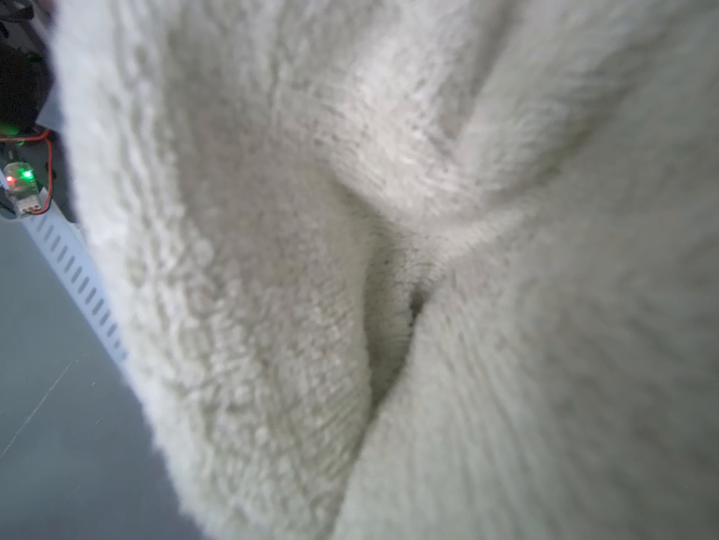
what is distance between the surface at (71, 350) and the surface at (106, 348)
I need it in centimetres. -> Approximately 4.3 centimetres.
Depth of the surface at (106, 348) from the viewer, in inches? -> Approximately 9.9 inches.
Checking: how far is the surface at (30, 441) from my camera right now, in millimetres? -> Approximately 291 millimetres.
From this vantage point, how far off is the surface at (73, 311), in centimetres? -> Approximately 26.0 centimetres.
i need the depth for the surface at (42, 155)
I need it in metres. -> Approximately 0.239 metres.
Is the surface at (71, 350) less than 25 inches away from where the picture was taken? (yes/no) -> Yes.
